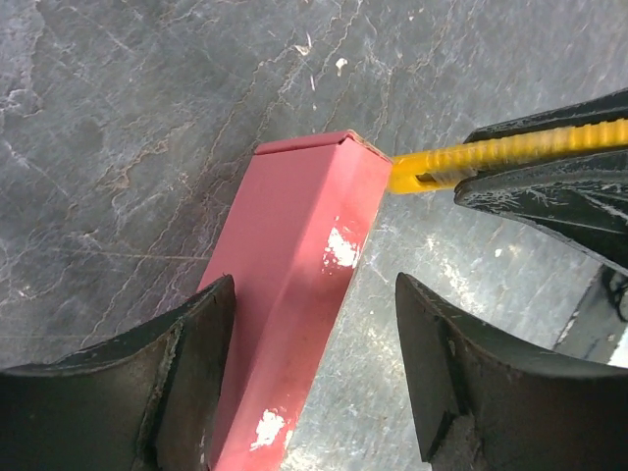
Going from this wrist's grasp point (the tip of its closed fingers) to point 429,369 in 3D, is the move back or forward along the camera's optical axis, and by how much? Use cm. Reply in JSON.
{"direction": "back", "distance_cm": 4.4}

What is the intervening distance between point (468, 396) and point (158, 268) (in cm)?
15.1

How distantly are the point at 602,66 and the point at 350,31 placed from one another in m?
0.30

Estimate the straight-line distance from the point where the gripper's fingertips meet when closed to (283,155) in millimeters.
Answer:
58

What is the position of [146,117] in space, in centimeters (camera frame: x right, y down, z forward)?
(-7.8, -5.4, 17.2)

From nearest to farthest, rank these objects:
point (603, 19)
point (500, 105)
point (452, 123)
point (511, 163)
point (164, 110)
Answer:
point (511, 163) → point (164, 110) → point (452, 123) → point (500, 105) → point (603, 19)

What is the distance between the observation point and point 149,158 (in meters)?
0.17

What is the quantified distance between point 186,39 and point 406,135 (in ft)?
0.47

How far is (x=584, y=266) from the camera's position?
402 mm

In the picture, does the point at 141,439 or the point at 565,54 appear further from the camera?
the point at 565,54

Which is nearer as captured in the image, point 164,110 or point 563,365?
point 563,365

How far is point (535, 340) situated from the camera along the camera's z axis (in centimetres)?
36.8

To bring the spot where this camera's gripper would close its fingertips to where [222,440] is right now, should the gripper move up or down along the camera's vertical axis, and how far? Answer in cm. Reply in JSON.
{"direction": "down", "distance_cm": 4.6}

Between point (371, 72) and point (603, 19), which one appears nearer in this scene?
point (371, 72)

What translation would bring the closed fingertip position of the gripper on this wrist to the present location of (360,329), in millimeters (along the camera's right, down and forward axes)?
(29, 42, 104)

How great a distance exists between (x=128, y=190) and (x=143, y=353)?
0.384ft

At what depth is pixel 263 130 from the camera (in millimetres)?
202

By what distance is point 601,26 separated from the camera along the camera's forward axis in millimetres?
362

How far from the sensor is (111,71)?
0.16 m

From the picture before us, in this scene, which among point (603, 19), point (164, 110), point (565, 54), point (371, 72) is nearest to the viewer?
point (164, 110)

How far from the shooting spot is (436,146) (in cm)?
26.8

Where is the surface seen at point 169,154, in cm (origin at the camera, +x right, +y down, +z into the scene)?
(-7.1, -3.8, 17.9)

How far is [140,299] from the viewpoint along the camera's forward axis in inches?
7.10

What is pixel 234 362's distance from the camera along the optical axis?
0.13 metres

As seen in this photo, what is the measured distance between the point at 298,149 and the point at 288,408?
9.8cm

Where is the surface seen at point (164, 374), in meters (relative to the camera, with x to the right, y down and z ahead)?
(-0.033, 0.029, 0.081)

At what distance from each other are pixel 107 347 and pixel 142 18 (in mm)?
150
